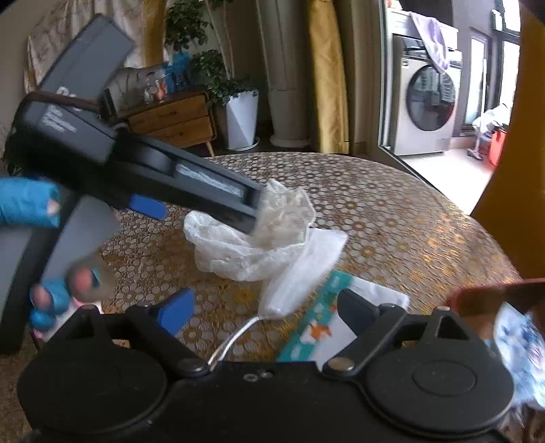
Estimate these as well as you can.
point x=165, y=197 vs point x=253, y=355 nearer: point x=165, y=197
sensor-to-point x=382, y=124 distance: 1249 millimetres
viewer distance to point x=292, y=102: 1395 millimetres
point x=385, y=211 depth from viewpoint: 341 millimetres
